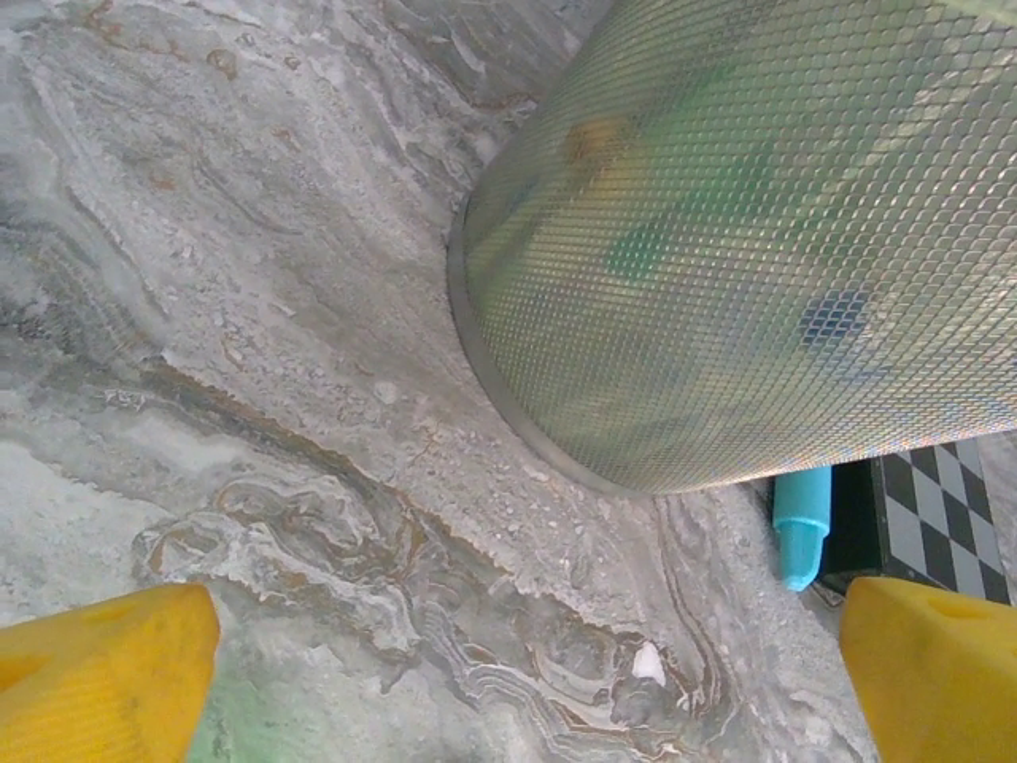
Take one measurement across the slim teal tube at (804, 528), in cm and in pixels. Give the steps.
Actual size ≈ 3.1 cm
Edge pixels: (773, 528), (828, 528)
Apparent size = 828 − 773 = 55 px
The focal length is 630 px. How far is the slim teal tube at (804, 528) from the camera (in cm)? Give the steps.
Distance from the camera = focal length × actual size ÷ apparent size = 630 × 3.1 ÷ 55 = 35.5 cm
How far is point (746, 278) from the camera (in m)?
0.191
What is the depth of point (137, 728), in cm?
7.7
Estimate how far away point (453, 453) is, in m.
0.276
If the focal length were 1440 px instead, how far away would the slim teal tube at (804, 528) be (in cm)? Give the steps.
Distance from the camera = focal length × actual size ÷ apparent size = 1440 × 3.1 ÷ 55 = 81.2 cm
